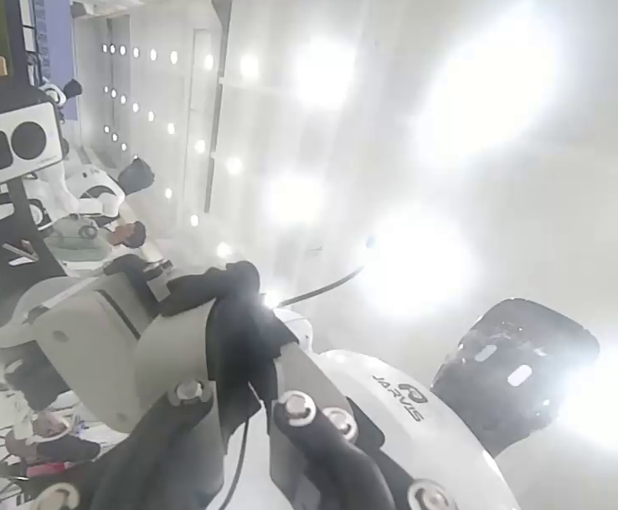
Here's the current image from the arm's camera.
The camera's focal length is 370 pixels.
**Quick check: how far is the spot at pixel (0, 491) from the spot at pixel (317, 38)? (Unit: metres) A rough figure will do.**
5.9 meters.

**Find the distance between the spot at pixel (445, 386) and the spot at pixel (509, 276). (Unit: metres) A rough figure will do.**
3.6 meters.

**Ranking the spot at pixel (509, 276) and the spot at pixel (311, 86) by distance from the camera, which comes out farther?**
The spot at pixel (311, 86).

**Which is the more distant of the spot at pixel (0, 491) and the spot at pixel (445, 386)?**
The spot at pixel (0, 491).

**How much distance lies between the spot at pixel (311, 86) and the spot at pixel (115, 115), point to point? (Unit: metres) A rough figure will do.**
3.8 meters.

